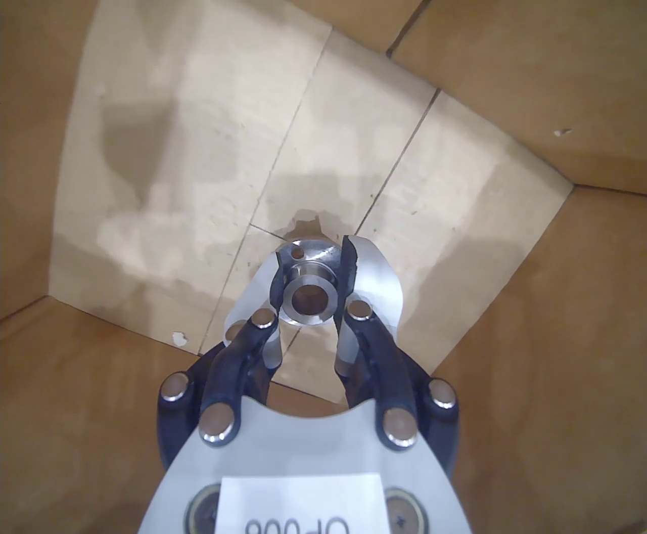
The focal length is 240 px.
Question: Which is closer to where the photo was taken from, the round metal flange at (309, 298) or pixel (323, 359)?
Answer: The round metal flange at (309, 298), it seems.

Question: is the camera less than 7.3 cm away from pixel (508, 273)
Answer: nope

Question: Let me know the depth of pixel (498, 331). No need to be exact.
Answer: 15 cm, roughly.

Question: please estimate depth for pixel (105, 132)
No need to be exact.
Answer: Approximately 13 cm.

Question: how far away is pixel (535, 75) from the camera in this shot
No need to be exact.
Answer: That's 8 cm.

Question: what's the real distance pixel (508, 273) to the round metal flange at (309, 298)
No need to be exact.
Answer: Roughly 14 cm.

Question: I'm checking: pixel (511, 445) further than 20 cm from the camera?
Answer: nope

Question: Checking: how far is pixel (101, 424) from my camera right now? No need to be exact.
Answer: It's 11 cm away.

